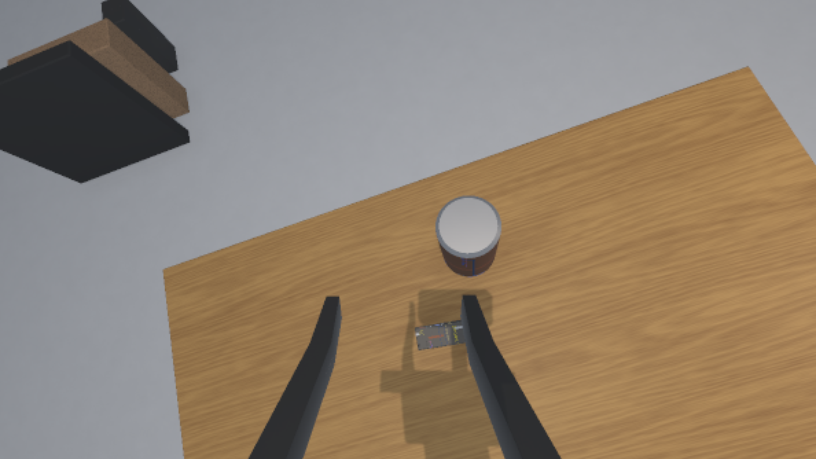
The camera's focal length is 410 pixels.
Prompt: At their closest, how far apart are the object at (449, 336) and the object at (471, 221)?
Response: 5.2 centimeters

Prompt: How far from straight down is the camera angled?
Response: 18 degrees

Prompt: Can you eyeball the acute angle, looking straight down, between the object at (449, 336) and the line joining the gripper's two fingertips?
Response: 8 degrees

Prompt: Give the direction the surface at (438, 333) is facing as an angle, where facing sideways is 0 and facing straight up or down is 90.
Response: 90 degrees

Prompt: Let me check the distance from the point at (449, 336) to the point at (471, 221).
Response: 14.5 centimeters

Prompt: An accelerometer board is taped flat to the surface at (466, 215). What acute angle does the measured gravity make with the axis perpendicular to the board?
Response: 0 degrees

